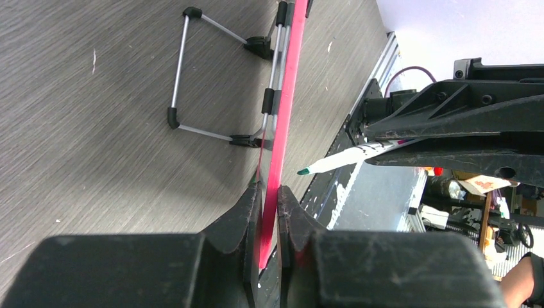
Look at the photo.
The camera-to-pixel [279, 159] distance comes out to 13.8 cm.
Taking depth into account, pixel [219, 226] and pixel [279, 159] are 5.8 cm apart.
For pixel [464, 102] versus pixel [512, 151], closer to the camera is pixel [512, 151].
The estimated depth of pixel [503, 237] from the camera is 257.8 cm.
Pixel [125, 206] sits 30.5 cm from the camera.
